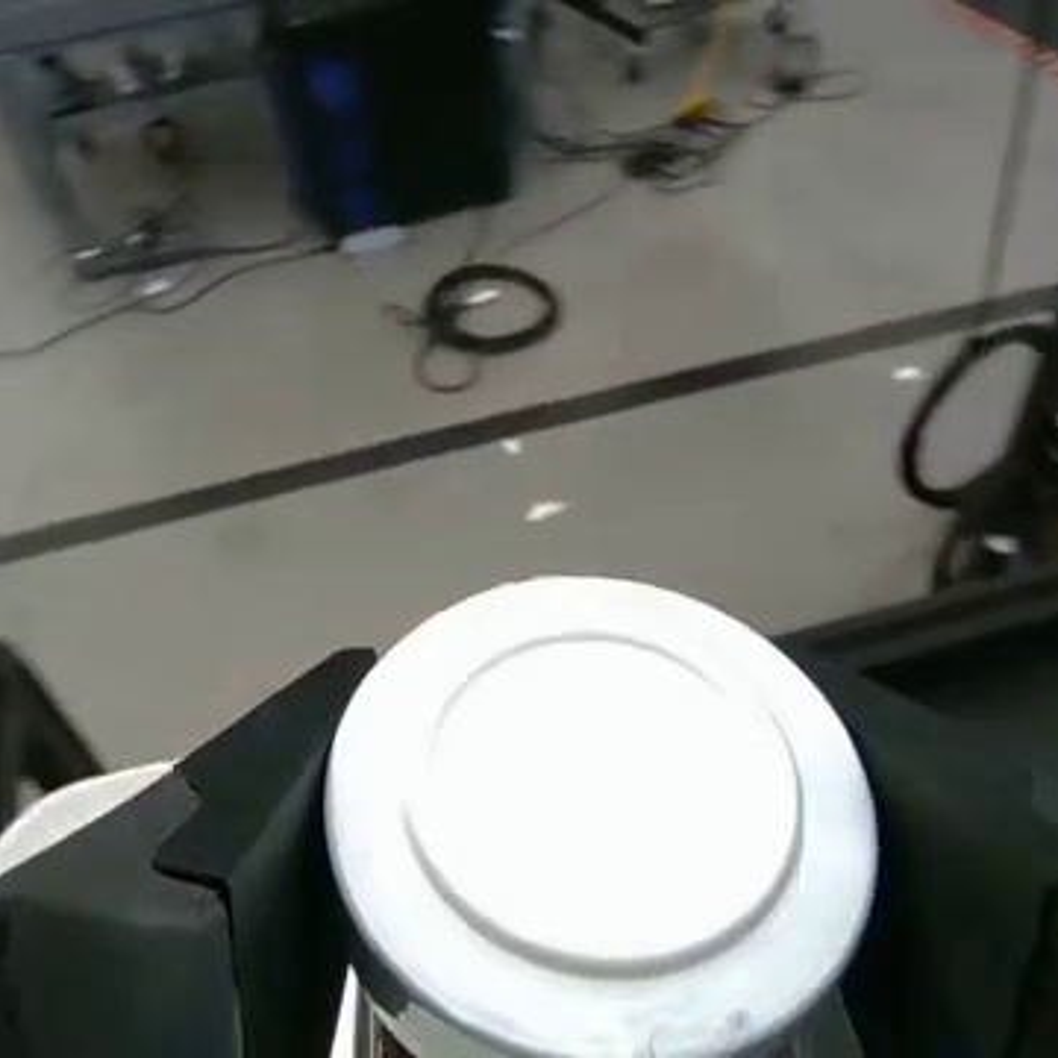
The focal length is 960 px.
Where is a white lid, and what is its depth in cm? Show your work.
Location: (601, 803)
Edges: (327, 818), (871, 818)
Size in the image = 871 - 327 = 544 px
Real size ~ 4.5 cm
Depth = focal length * real size / size in the image = 960 * 4.5 / 544 = 7.9 cm
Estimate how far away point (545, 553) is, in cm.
152.0
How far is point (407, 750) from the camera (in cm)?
8.5
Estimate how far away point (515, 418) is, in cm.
176.5
